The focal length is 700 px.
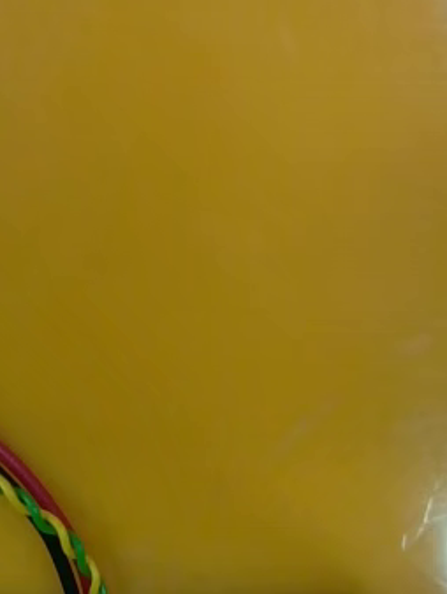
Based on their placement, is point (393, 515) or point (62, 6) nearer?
point (62, 6)

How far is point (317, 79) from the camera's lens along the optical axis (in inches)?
3.25

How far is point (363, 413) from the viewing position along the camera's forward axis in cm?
9.6

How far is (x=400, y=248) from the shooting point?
0.294 feet

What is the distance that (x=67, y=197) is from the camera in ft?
0.271

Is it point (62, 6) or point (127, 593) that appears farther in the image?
point (127, 593)

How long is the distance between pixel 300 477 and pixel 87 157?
52mm

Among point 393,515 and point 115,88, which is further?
point 393,515

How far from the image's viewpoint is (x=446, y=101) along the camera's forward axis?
0.279ft

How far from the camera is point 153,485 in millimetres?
95

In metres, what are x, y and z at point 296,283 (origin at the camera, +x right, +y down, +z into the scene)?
(0.009, -0.002, 0.089)

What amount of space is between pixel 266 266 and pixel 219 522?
3.7 cm

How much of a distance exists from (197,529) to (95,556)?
0.015 metres

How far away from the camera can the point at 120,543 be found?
0.097 meters

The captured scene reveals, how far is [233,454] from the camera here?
95mm

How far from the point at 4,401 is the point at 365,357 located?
48 millimetres

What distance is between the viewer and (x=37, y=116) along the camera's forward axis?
0.261 feet

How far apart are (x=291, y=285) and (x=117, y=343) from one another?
0.077 feet

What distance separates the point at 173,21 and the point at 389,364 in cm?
5.1

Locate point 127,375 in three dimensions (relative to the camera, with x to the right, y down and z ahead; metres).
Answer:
(-0.013, 0.010, 0.090)

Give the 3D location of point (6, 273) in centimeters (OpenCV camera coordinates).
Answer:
(-2.7, -0.3, 8.4)
